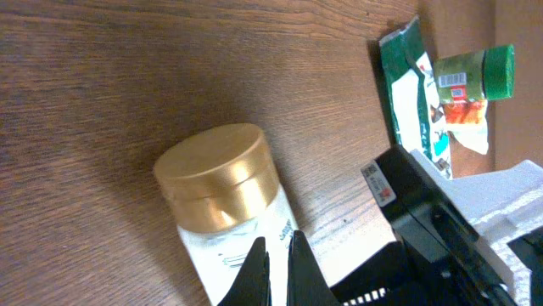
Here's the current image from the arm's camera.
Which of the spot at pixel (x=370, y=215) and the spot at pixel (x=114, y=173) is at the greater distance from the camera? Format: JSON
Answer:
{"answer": "spot at pixel (x=370, y=215)"}
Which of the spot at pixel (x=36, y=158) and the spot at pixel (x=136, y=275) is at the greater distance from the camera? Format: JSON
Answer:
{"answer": "spot at pixel (x=136, y=275)"}
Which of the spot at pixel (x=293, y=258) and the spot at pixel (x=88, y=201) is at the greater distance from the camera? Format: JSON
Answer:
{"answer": "spot at pixel (x=88, y=201)"}
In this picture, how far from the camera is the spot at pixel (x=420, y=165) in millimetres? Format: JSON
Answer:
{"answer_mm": 126}
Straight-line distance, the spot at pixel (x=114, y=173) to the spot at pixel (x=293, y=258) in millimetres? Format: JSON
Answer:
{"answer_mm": 91}
